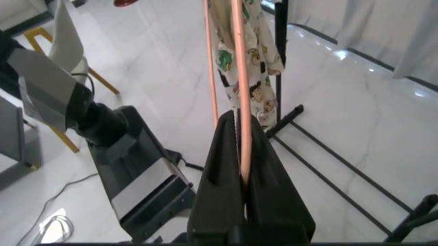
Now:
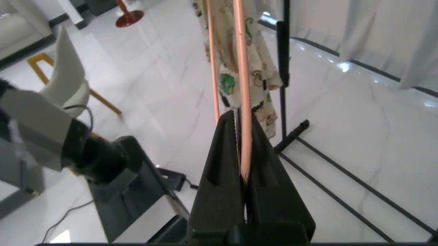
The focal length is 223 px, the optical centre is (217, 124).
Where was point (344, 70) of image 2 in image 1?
[341, 58]
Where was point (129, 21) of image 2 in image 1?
[127, 1]
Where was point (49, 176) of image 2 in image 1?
[47, 152]
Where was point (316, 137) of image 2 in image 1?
[310, 122]
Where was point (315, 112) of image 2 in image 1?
[310, 98]
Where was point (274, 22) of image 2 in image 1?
[273, 5]
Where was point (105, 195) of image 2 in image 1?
[106, 158]
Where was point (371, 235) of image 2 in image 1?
[354, 213]
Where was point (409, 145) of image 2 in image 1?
[397, 132]
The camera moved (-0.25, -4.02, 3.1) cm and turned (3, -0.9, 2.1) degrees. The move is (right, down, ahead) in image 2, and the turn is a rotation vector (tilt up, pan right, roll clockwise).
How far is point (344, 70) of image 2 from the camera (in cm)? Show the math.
Same point in image 1: (341, 58)
Lens distortion: small
Corrected for the turn = (341, 58) rotated by (-3, 0.9, -2.1) degrees = (341, 65)
Disparity in y = 65 - 70 = -5 px, too small to triangulate
Estimated depth ≈ 151.3 cm
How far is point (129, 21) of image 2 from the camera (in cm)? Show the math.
Same point in image 1: (127, 1)
Lens distortion: small
Corrected for the turn = (127, 1) rotated by (-3, 0.9, -2.1) degrees = (129, 20)
Disparity in y = 20 - 21 = -1 px, too small to triangulate
Estimated depth ≈ 290.2 cm
